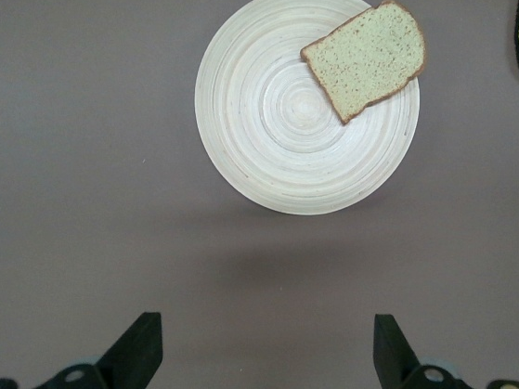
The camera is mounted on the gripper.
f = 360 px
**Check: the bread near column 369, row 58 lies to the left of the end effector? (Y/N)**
N.

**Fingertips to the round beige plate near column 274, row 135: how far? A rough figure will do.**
About 374mm.

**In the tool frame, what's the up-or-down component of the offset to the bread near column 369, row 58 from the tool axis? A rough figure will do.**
Up 200mm.

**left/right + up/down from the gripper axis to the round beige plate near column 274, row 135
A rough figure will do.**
Left 16mm, up 102mm.

